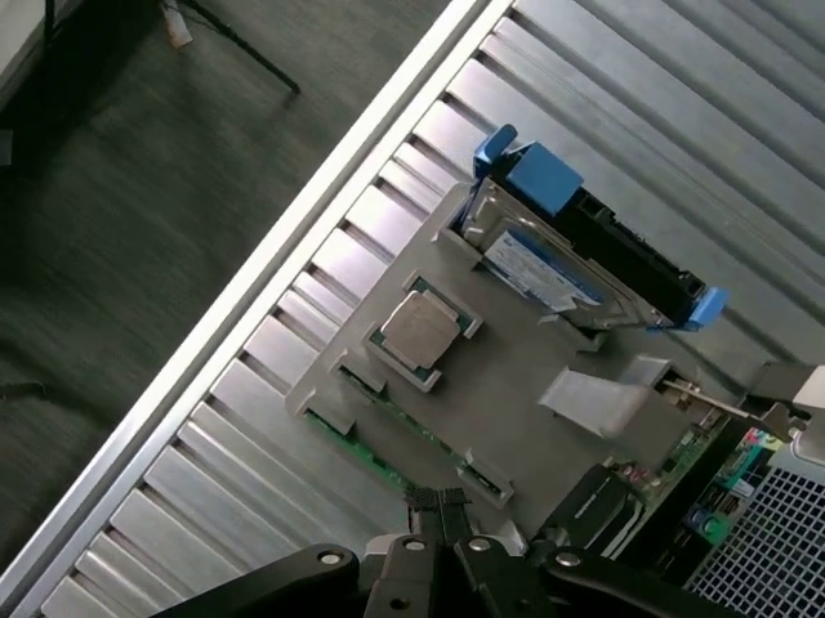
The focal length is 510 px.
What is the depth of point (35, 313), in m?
1.211
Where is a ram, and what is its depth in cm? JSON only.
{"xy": [369, 452], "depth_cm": 34.6}
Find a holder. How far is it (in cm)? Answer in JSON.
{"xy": [490, 374], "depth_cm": 35.6}
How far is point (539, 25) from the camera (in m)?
0.373
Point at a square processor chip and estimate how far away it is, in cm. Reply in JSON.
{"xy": [419, 334], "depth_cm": 34.4}
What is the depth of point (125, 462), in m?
0.366
